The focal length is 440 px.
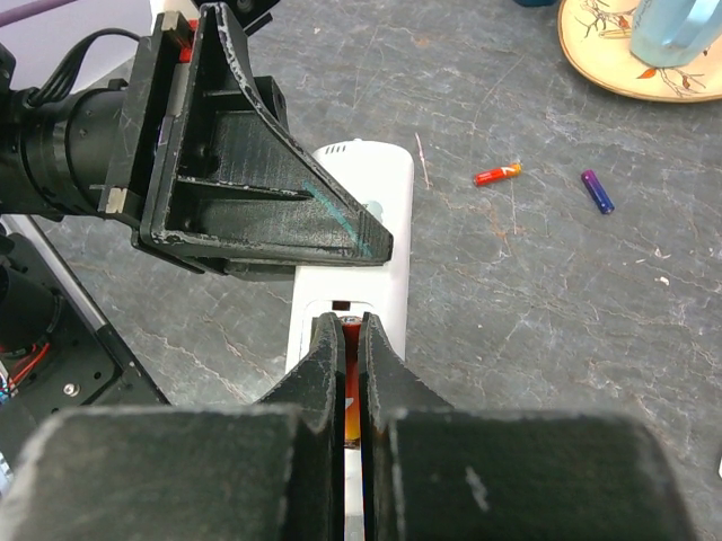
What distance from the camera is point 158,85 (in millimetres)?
168

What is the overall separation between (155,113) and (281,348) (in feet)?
0.755

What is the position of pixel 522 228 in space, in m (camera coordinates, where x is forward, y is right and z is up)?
(0.386, 0.144, 0.038)

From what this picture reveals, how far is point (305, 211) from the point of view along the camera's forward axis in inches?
6.40

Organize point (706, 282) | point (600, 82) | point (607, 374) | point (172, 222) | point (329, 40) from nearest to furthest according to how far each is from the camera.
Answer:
point (172, 222) < point (607, 374) < point (706, 282) < point (600, 82) < point (329, 40)

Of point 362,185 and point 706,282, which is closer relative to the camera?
point 362,185

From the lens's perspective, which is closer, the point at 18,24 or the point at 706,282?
the point at 706,282

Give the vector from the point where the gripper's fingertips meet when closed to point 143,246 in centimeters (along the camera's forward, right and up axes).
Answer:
(1.7, -7.9, 2.8)

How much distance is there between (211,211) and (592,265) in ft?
1.053

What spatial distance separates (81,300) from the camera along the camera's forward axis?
39.6cm

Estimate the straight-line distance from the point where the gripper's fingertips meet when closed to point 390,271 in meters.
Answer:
0.028

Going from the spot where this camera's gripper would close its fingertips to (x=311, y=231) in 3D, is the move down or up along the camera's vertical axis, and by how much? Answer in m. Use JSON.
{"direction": "up", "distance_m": 0.033}

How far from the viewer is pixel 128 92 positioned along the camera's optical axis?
166 millimetres

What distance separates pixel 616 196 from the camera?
1.283 ft

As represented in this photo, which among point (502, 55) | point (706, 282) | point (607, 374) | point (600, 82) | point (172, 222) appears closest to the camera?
point (172, 222)

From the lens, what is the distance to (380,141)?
1.451 ft

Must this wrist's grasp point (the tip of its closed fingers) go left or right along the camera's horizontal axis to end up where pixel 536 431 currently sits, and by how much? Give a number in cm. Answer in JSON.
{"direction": "right", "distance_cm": 1.6}

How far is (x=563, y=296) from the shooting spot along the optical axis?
1.173 feet

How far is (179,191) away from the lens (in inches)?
6.24

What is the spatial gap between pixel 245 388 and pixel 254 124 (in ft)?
0.780

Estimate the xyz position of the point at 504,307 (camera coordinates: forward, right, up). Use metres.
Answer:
(0.358, 0.119, -0.029)

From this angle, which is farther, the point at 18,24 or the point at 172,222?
the point at 18,24

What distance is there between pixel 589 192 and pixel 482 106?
0.138 meters

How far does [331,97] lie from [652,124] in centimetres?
32.1

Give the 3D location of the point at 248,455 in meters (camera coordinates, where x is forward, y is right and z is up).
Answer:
(0.032, -0.008, -0.014)

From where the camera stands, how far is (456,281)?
0.372 meters

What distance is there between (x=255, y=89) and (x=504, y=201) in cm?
28.7
